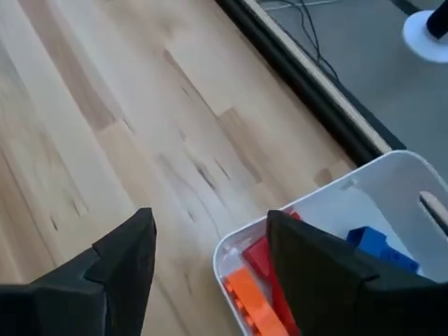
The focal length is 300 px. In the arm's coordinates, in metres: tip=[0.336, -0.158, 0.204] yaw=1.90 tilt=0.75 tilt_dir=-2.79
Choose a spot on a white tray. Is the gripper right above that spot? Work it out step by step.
White tray: at (348, 201)
Where the gripper would land: (199, 267)
Offset right in the picture ≈ 0.155 m
Offset up in the picture ≈ 0.063 m
Picture right, in the arm's axes = (cos(yaw), sin(yaw)) = (cos(1.90), sin(1.90)) = (-0.323, 0.946)
Picture up, in the arm's axes = (-sin(yaw), cos(yaw)) = (-0.946, -0.323)
Move = offset right · picture right + offset up · picture up = 0.155 · (-0.323, 0.946) + 0.063 · (-0.946, -0.323) = (-0.110, 0.126) m
Goal = tip + move = (0.336, -0.158) + (-0.110, 0.126) = (0.226, -0.032) m
Distance to move = √((-0.110)² + 0.126²) = 0.167 m
Lined up (within 0.02 m)? 0.167 ≥ 0.02, so no
